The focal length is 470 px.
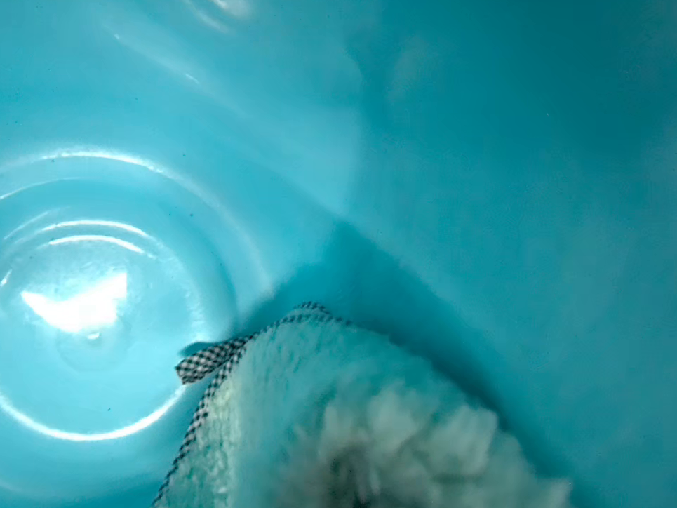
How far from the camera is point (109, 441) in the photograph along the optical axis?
0.134 m

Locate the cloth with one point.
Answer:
(309, 405)

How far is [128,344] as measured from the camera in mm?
133

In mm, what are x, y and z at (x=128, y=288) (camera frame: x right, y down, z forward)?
(-60, 9, 131)

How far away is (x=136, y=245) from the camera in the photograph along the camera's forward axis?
129mm

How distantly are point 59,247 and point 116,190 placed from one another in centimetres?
2.3

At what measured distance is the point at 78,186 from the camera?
0.121 meters

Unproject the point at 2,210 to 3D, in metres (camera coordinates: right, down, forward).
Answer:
(-0.089, -0.011, 0.119)

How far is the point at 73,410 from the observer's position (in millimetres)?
133

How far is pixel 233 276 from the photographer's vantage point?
4.98 inches

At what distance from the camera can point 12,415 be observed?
13.1 cm

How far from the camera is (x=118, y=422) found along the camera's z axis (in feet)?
0.441

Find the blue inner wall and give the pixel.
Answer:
(600,188)

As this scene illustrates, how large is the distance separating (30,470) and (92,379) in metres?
0.030
